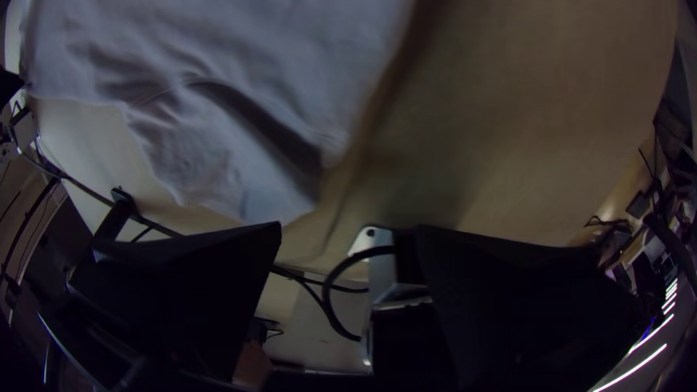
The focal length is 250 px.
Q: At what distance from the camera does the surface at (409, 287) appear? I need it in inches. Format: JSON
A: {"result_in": 7.0}
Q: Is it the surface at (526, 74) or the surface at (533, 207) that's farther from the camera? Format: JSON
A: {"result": "surface at (533, 207)"}
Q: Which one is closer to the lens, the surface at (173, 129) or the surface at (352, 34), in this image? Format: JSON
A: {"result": "surface at (352, 34)"}
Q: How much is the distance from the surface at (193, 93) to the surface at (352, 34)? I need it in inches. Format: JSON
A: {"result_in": 4.1}
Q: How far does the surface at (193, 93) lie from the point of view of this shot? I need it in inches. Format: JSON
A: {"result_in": 5.2}
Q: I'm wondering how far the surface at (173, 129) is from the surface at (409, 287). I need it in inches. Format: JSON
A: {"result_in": 8.6}
